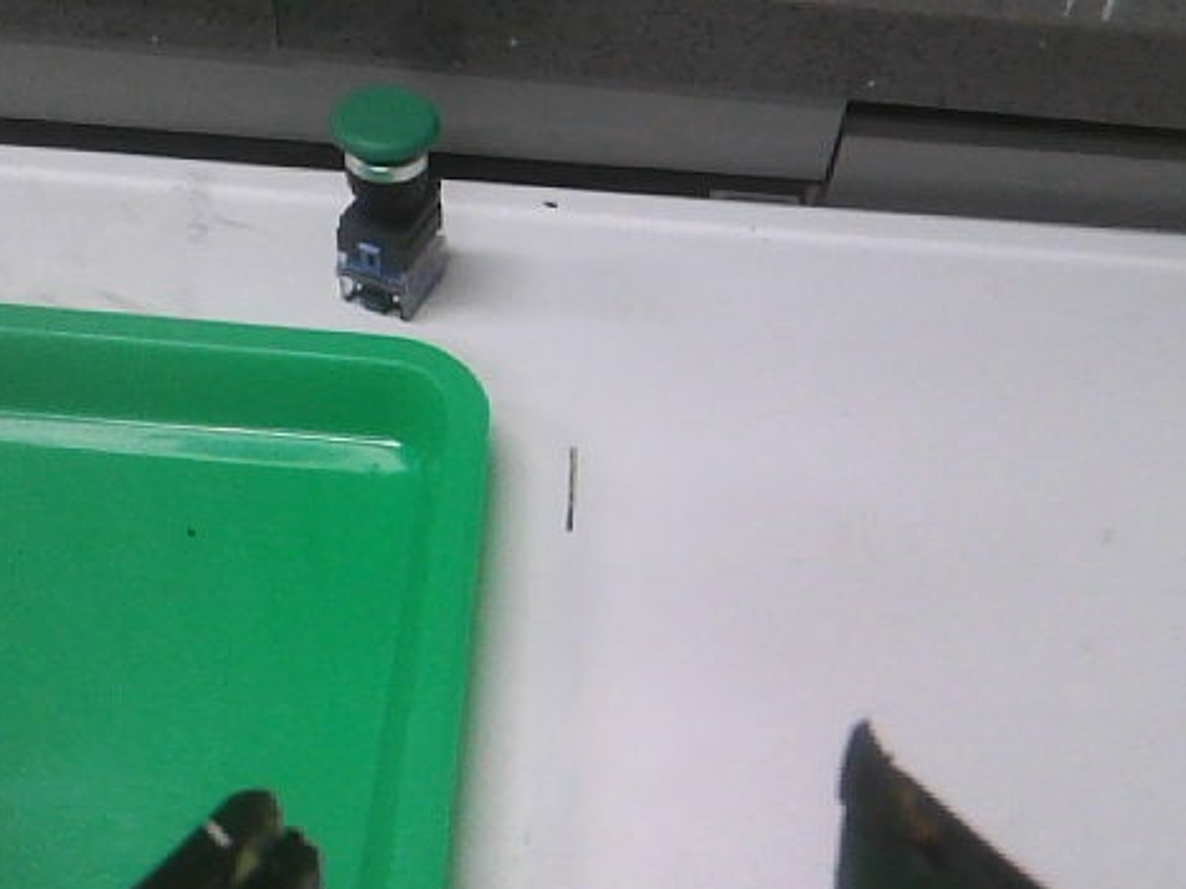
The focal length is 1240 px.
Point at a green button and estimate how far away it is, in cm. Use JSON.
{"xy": [386, 125], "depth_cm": 42.5}
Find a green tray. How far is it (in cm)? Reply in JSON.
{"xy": [92, 573], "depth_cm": 39.2}
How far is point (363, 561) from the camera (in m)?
0.403
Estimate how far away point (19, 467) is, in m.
0.417
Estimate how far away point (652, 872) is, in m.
0.347
